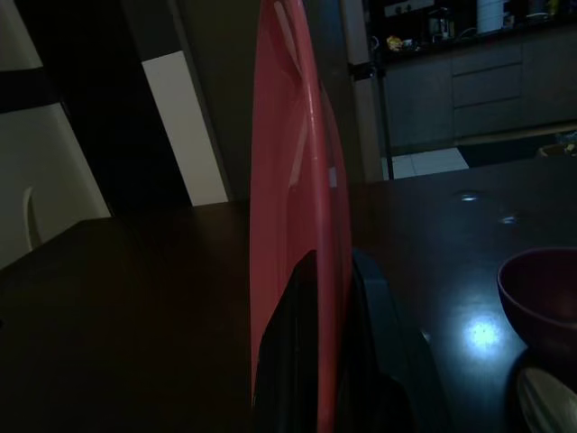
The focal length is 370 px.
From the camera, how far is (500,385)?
259 millimetres

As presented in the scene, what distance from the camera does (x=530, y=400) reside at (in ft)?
0.767

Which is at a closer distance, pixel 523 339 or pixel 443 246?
pixel 523 339

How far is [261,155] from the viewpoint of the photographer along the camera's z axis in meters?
0.203

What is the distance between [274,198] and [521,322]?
0.204m

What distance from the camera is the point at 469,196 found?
549 mm

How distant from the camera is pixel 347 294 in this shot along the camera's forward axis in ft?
0.261

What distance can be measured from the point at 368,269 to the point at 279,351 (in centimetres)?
3.2

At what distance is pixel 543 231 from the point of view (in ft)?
1.359

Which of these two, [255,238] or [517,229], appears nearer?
[255,238]

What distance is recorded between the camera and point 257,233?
21.6cm

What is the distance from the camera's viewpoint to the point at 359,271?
86mm

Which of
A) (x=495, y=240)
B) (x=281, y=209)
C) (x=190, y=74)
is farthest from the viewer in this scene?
(x=190, y=74)

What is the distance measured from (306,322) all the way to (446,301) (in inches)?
12.89

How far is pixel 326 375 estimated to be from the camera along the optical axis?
0.212 feet

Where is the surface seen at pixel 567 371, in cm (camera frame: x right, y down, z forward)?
(18.9, 10.9, 24.5)

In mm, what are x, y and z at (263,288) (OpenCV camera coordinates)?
(-14, 44, 206)

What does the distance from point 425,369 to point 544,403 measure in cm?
22.9

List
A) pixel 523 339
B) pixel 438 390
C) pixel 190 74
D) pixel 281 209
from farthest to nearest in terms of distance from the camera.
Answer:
pixel 190 74 > pixel 523 339 > pixel 281 209 > pixel 438 390

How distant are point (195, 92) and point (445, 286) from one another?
35.22 inches

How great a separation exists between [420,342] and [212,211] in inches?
29.93

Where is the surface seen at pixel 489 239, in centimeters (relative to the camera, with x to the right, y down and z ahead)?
(24.1, 3.5, 43.1)

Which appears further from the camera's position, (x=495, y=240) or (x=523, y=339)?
(x=495, y=240)
